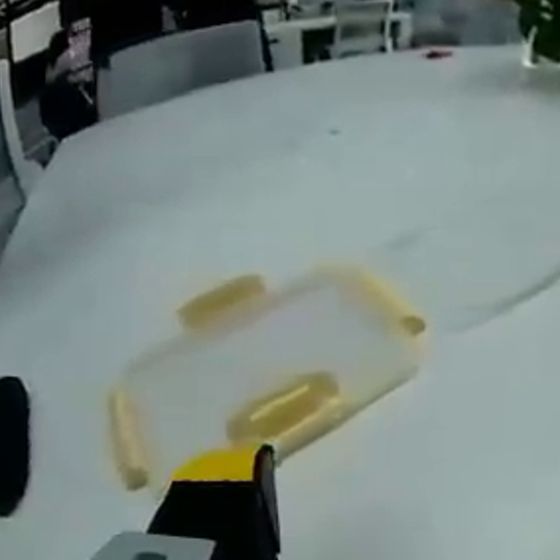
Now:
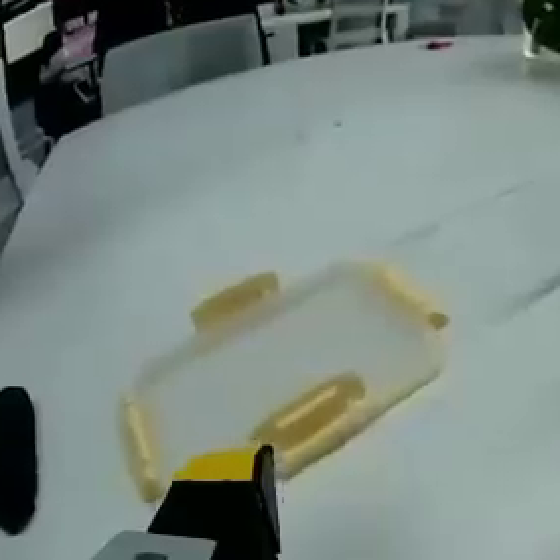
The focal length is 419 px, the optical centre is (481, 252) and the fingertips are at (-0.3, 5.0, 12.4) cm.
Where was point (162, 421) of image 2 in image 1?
[147, 412]
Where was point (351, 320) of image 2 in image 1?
[332, 322]
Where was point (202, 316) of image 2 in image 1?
[187, 314]
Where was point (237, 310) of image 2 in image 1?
[221, 309]
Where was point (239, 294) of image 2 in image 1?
[224, 294]
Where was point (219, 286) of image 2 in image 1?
[207, 286]
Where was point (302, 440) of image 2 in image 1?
[277, 433]
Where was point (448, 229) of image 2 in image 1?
[434, 236]
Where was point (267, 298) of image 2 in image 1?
[251, 298]
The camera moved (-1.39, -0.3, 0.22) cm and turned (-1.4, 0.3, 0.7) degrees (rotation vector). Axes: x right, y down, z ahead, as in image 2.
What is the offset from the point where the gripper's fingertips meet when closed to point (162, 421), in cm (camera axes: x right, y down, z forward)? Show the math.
In image 1: (147, 412)
Lens distortion: too large to triangulate
Depth ≈ 17.0 cm
Right of the camera ≈ -18.0 cm
Down from the camera ≈ 9.5 cm
Offset = (right, down, depth) - fingertips = (-18.0, 9.5, 17.0) - (-0.3, 5.0, 12.4) = (-17.7, 4.5, 4.6) cm
Would the fingertips close on that exact spot? no
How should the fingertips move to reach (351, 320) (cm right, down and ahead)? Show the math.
In image 1: (332, 322)
Lens distortion: too large to triangulate
Depth ≈ 24.9 cm
Right of the camera ≈ -8.1 cm
Down from the camera ≈ 4.2 cm
Offset = (right, down, depth) - fingertips = (-8.1, 4.2, 24.9) - (-0.3, 5.0, 12.4) = (-7.8, -0.8, 12.5) cm
Would the fingertips close on that exact spot? no
